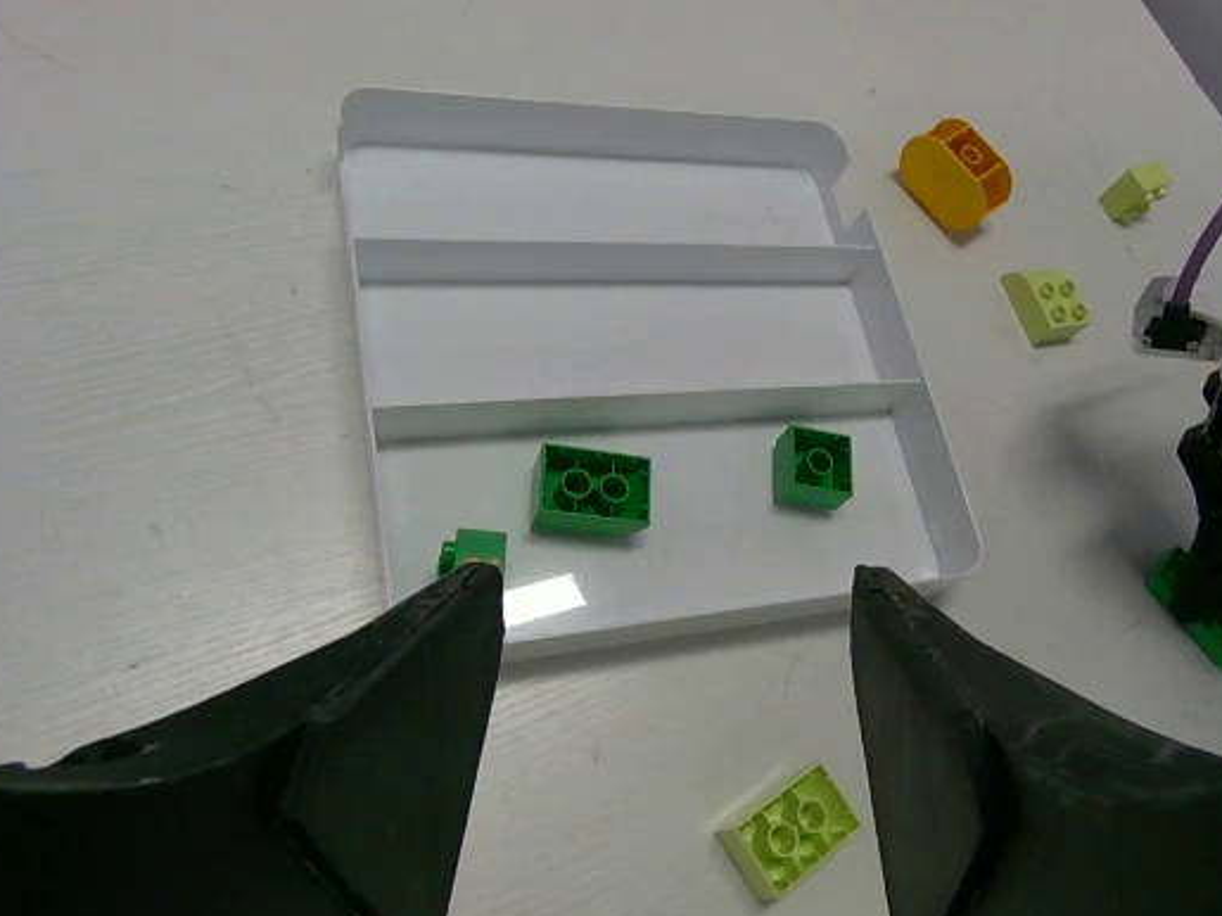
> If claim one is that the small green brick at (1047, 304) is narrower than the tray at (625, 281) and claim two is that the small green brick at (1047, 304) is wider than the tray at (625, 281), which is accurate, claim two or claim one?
Claim one
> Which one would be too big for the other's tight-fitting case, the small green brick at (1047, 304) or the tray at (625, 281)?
The tray
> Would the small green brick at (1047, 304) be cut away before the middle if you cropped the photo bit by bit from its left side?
No
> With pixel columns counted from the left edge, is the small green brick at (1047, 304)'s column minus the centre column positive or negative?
Positive
